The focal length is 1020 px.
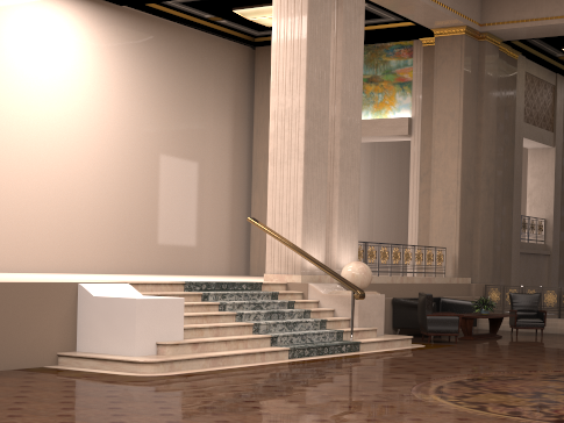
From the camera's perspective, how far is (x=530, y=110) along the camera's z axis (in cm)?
2456

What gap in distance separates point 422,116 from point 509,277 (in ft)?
14.0

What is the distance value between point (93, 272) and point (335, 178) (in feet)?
19.2

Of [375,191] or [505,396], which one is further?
[375,191]

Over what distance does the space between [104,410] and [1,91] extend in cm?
1161

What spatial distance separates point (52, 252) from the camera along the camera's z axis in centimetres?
1983

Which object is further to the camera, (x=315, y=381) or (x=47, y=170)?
(x=47, y=170)

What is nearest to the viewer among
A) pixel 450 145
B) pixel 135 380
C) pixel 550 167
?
pixel 135 380

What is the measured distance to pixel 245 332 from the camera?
13.8 m

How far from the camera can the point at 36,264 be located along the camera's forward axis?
1951 centimetres

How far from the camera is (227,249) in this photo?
23983 millimetres

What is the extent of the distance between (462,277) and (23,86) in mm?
9347

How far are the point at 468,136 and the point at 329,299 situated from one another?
696cm

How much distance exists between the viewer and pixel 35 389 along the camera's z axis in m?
9.86

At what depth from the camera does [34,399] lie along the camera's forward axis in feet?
30.2

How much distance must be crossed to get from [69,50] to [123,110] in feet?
5.67

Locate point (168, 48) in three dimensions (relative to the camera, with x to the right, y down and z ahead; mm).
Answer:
(-2375, -3444, 22473)

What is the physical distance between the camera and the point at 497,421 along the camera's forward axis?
819cm

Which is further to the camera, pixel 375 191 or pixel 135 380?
pixel 375 191

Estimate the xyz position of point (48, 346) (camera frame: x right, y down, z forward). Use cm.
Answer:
(-266, 156, 1206)

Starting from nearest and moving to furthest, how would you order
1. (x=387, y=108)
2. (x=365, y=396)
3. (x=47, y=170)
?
(x=365, y=396) → (x=47, y=170) → (x=387, y=108)

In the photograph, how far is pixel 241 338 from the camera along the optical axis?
13.2 meters

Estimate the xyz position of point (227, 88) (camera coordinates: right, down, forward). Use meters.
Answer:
(-1.22, -2.79, 24.06)
